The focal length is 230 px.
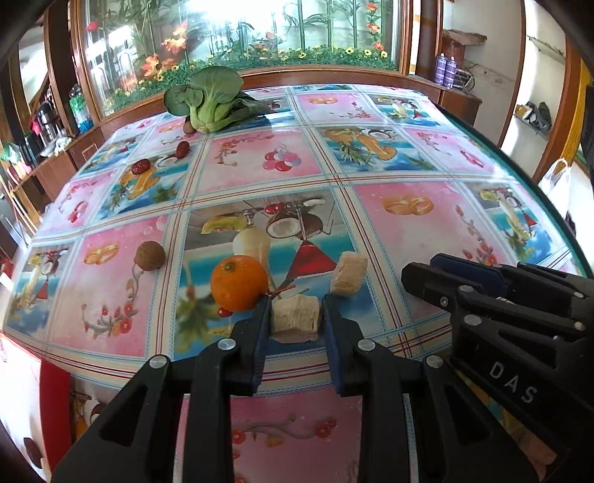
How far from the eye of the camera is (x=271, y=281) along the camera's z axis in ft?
0.462

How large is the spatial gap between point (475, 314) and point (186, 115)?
1.355ft

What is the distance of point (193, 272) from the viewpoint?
0.146 m

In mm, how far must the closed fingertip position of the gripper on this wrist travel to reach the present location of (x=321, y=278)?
24

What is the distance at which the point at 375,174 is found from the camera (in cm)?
20.9

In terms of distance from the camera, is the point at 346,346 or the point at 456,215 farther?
the point at 456,215

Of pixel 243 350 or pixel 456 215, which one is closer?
pixel 243 350

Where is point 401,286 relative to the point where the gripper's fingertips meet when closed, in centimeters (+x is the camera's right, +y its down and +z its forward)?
(6.9, -0.8, 0.3)

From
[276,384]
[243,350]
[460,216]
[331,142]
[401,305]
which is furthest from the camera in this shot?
[331,142]

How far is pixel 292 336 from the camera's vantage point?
104 mm

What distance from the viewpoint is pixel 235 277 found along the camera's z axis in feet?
0.376

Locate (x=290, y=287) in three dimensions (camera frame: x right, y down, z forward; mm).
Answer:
(-2, 26, 137)

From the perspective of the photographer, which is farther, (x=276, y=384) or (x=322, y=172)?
(x=322, y=172)

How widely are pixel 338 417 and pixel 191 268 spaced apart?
0.431ft

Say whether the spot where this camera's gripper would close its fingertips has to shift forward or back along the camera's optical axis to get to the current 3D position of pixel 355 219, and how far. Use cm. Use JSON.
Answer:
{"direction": "forward", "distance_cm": 4.0}

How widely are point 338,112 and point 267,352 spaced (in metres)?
0.370

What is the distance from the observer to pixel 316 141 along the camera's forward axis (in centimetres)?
25.7

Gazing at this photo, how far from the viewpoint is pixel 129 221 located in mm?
184

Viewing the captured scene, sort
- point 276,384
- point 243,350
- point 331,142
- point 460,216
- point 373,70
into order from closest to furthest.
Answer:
1. point 243,350
2. point 276,384
3. point 460,216
4. point 331,142
5. point 373,70

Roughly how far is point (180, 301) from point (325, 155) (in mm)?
199

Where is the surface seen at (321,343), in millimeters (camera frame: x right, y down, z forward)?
(14, 53, 114)

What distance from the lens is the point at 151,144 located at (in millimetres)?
305

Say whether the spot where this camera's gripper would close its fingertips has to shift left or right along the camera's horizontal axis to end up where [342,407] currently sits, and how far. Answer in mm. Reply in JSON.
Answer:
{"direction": "right", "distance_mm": 24}

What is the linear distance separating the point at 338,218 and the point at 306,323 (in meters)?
0.094

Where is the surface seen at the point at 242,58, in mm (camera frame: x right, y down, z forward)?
(-262, -946, 853)

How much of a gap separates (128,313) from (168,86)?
123.3cm

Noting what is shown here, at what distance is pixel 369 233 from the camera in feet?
0.532
